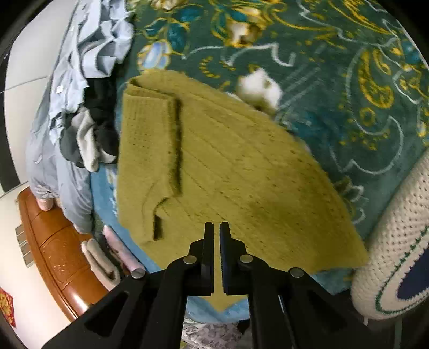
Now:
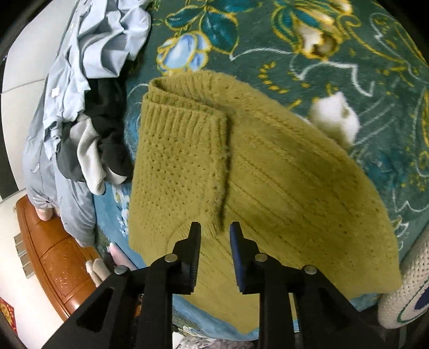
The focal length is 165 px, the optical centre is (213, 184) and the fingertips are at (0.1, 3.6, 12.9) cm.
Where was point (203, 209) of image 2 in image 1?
[163, 171]
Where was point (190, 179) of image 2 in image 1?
[154, 148]
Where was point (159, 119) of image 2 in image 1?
[133, 106]
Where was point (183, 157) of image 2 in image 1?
[149, 132]
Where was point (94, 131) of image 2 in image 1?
[91, 119]
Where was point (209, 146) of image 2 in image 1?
[163, 122]
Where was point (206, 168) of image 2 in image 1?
[163, 138]
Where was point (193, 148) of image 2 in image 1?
[154, 125]
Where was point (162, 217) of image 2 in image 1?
[139, 185]
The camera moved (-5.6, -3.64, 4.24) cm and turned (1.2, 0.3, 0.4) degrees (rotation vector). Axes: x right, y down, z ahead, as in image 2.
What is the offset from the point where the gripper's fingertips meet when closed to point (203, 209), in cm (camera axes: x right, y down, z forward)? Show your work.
Match in image 1: (163, 171)
Lens distortion: small
Corrected for the turn = (163, 171) rotated by (-1.2, -0.3, -0.4) degrees = (162, 175)
Shift in x = 162 − 203 = -41 px
Pixels from centre = 162 − 213 = -51 px
Depth = (focal length × move right − pixels from centre × move ahead) ÷ shift = (165 × (-5.6) − (-51) × 4.24) ÷ (-41) = (-924 − (-216.24)) ÷ (-41) = -707.76 ÷ (-41) = 17.3 cm
Right of the camera = (x − centre x) × depth ÷ focal length = (203 − 213) × 17.3 ÷ 165 = -1.0 cm
Down from the camera = (y − centre y) × depth ÷ focal length = (209 − 184) × 17.3 ÷ 165 = 2.6 cm
Offset = (right, down, depth) − fingertips = (-1.0, 2.6, 17.3) − (0.1, 3.6, 12.9) = (-1.1, -1.0, 4.4) cm
Would closing now pinch that exact spot? no
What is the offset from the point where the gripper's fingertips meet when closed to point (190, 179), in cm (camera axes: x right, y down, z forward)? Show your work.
Match in image 1: (154, 148)
Lens distortion: too large to triangulate
Depth ≈ 16.5 cm
Right of the camera = (x − centre x) × depth ÷ focal length = (190 − 213) × 16.5 ÷ 165 = -2.3 cm
Down from the camera = (y − centre y) × depth ÷ focal length = (179 − 184) × 16.5 ÷ 165 = -0.5 cm
Offset = (right, down, depth) − fingertips = (-2.3, -0.5, 16.5) − (0.1, 3.6, 12.9) = (-2.4, -4.1, 3.6) cm
Would closing now pinch that exact spot? no
